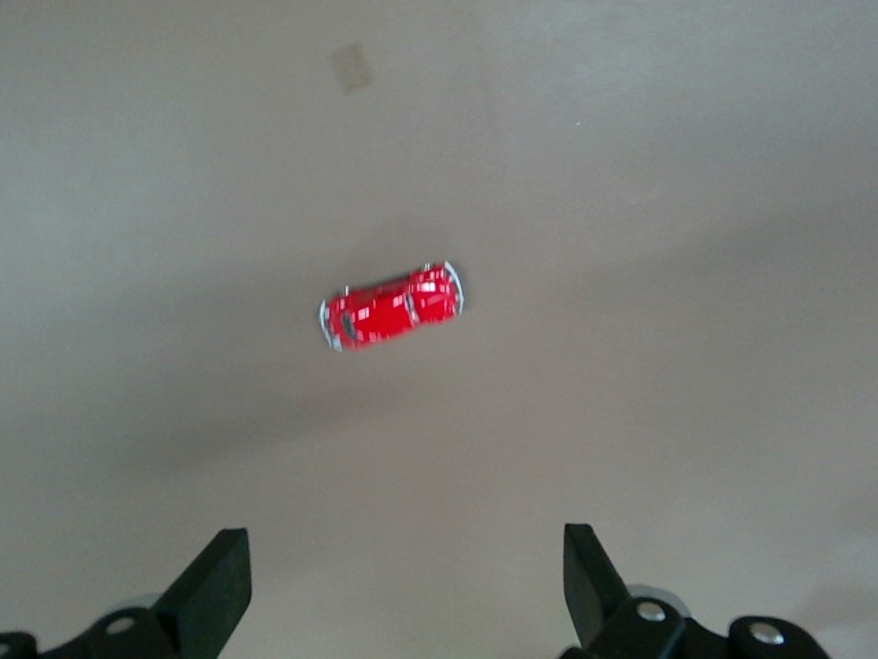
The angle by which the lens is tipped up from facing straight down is 18 degrees.
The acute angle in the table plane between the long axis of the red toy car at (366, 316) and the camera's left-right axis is 20 degrees.
